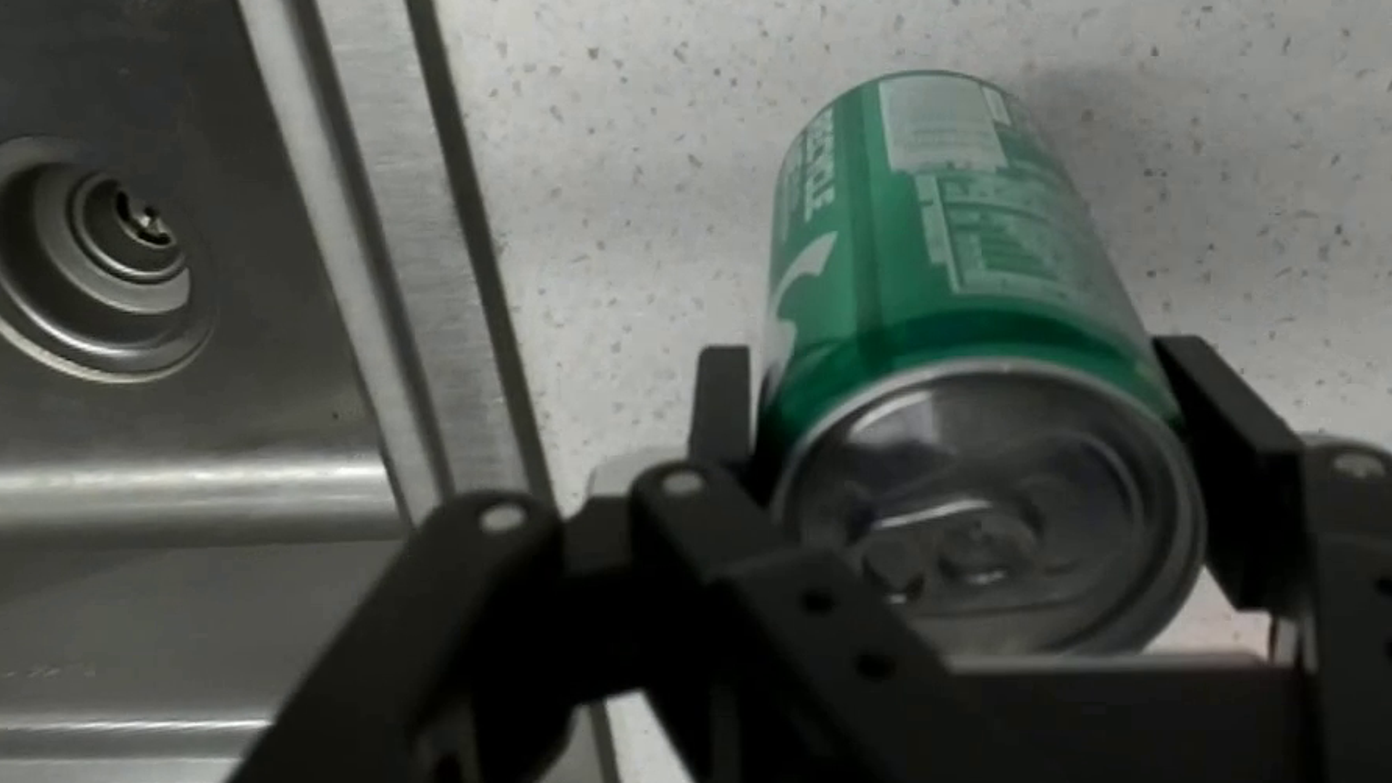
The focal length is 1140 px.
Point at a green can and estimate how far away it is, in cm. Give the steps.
Pixel: (971, 443)
Endpoints: (759, 468), (1132, 310)
Apparent size = √((1132 − 759)² + (468 − 310)²) = 405 px
True size ≈ 5.3 cm
Depth = focal length × true size / apparent size = 1140 × 5.3 / 405 = 14.9 cm
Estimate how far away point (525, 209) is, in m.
0.30
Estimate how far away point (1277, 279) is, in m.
0.30
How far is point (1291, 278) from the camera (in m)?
0.30
